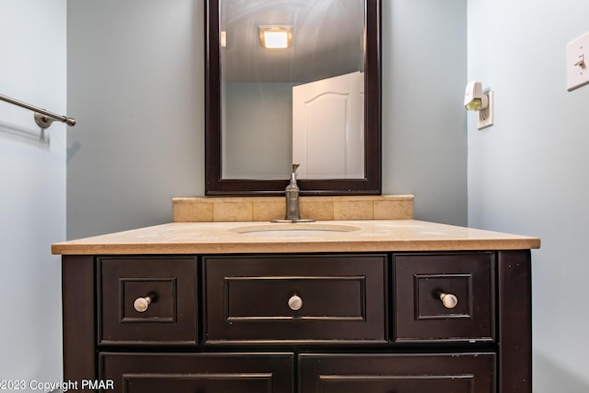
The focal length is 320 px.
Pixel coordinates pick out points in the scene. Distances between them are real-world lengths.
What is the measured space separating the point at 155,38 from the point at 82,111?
0.39 m

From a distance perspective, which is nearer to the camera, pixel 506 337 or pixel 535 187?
pixel 506 337

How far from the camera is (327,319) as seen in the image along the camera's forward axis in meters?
0.63

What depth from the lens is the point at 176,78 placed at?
119 centimetres

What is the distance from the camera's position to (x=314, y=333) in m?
0.63

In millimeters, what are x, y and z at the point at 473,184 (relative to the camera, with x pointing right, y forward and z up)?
(652, 1136, 42)

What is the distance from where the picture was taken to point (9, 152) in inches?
38.1

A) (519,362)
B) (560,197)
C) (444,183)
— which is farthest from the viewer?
(444,183)

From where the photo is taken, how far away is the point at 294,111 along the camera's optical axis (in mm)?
1149

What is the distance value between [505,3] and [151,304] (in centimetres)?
125

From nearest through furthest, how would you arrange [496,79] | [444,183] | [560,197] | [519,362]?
1. [519,362]
2. [560,197]
3. [496,79]
4. [444,183]

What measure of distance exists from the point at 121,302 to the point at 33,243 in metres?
0.66

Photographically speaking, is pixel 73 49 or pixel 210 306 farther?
pixel 73 49

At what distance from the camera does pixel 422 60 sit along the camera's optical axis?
1172 millimetres

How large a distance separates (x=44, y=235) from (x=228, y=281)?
34.1 inches

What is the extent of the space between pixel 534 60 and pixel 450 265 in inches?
24.2

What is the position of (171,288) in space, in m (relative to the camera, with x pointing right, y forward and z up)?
(-0.24, 0.63, -0.18)

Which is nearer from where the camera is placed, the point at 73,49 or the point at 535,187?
the point at 535,187

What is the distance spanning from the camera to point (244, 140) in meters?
1.16

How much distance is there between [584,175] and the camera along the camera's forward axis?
0.66 m

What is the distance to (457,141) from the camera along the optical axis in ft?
3.83

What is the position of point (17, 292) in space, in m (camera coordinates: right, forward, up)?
(-0.85, 0.99, -0.30)

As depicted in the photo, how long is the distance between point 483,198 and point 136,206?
49.1 inches
